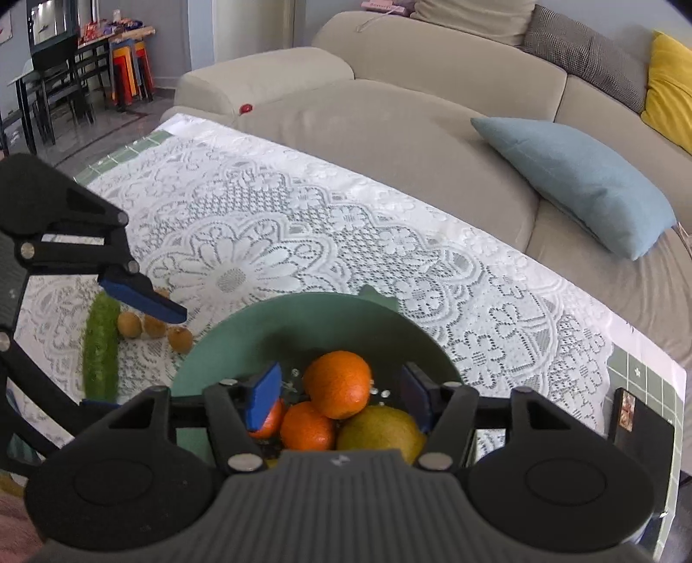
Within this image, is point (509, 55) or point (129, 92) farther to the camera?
point (129, 92)

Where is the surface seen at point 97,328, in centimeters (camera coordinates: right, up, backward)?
(-24.1, -3.7, -25.4)

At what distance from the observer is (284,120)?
67.1 cm

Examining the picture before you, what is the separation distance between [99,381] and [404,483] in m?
0.292

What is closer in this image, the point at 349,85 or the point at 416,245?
the point at 416,245

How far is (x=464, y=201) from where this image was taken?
51.1 cm

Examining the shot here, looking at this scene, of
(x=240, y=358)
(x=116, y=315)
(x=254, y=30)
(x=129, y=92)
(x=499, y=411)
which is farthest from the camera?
(x=254, y=30)

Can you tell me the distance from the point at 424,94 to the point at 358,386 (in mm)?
1030

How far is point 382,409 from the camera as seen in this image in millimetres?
214

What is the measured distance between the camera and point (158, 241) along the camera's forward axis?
388 millimetres

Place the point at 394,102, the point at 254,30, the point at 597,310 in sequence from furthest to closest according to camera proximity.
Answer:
the point at 254,30, the point at 394,102, the point at 597,310

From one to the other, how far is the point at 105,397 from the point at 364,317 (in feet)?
0.789

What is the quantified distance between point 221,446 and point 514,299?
39.5cm

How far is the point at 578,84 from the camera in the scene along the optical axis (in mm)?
699

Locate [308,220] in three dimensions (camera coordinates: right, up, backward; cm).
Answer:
(-4.5, 9.6, -43.2)

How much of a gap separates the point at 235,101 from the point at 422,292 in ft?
2.464

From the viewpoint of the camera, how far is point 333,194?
47.3 cm

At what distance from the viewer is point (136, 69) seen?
5.710ft

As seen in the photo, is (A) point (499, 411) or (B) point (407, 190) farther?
(B) point (407, 190)

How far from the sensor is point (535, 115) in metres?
0.819

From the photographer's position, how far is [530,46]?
745 millimetres

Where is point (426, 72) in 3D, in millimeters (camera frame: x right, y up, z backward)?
(306, 784, -940)

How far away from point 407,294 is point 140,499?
341 mm
